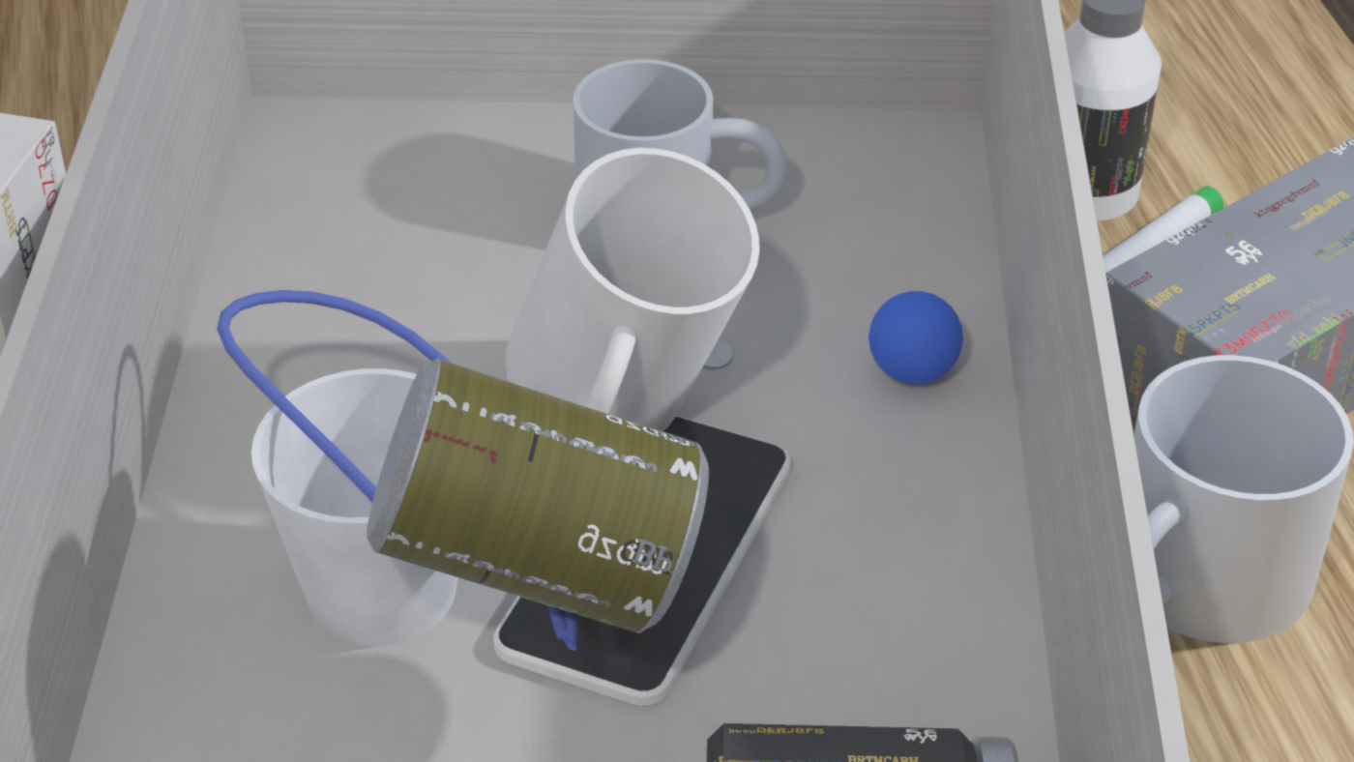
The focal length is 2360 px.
Comparing how far the ball and the can are from the camera, the nearer is the can.
The estimated width of the ball is 4 cm.
A grasp on the can requires a jaw opening of about 7 cm.
The ball near (916, 337) and the mug near (1229, 536) sit about 18 cm from each other.
